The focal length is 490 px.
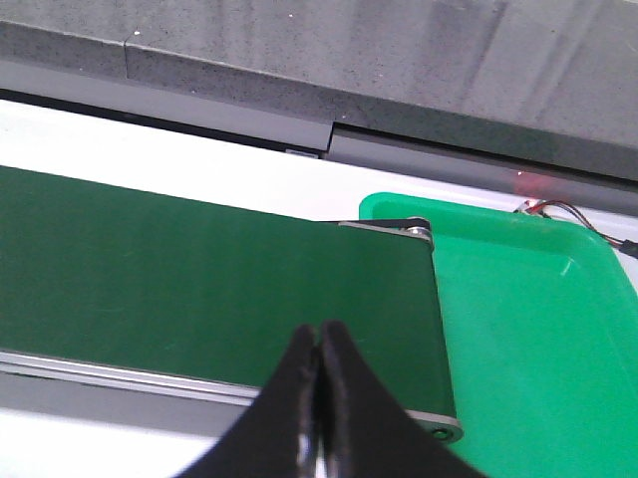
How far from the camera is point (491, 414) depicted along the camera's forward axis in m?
0.37

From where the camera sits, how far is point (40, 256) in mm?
319

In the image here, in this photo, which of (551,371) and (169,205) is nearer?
(169,205)

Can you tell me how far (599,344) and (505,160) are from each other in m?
0.22

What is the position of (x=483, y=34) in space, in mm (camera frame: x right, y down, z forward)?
(238, -273, 700)

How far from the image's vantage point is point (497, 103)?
0.55 meters

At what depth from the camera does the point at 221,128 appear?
0.56 metres

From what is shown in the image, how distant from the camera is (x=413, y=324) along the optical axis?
33.6 centimetres

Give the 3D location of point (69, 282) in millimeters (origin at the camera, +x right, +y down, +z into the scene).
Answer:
(-154, 34, 310)

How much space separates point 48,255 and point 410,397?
246 mm

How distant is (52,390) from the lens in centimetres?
32.7

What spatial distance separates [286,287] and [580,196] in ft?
1.39

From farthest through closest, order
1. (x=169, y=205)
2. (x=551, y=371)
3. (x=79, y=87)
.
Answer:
(x=79, y=87)
(x=551, y=371)
(x=169, y=205)

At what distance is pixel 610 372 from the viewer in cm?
41.7

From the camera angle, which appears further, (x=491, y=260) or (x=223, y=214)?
(x=491, y=260)

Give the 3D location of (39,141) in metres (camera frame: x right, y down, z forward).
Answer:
(-0.279, -0.087, 0.501)

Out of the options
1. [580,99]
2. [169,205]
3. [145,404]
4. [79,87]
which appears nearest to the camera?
[145,404]

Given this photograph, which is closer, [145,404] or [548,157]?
[145,404]

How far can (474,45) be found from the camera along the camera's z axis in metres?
0.66

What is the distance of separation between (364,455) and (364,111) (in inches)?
18.94

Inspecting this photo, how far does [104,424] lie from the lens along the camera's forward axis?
1.045 feet

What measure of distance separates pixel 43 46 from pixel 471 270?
47.5 centimetres

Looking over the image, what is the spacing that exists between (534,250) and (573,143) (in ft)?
0.40
